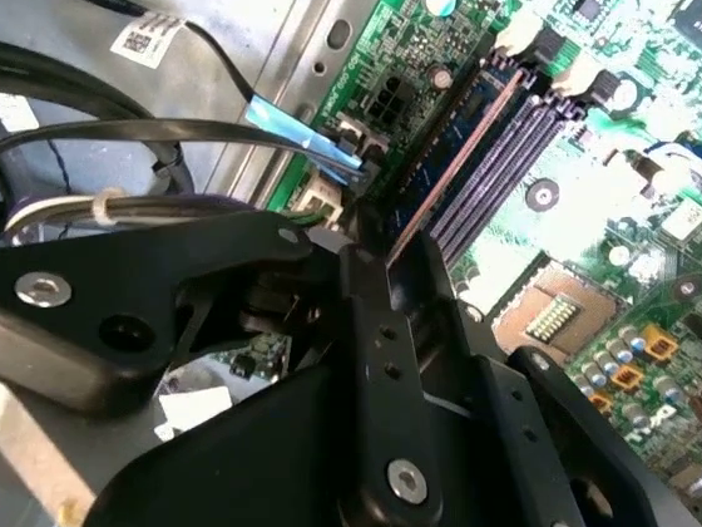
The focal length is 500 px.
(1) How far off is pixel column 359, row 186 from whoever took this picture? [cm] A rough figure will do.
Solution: 15
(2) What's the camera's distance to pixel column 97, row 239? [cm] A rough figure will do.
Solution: 8
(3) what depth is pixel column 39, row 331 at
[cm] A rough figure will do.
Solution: 6
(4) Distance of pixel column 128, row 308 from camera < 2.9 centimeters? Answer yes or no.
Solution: no
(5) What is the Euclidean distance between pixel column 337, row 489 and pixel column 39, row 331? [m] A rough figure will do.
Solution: 0.04
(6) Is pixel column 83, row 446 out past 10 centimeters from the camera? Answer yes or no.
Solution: no
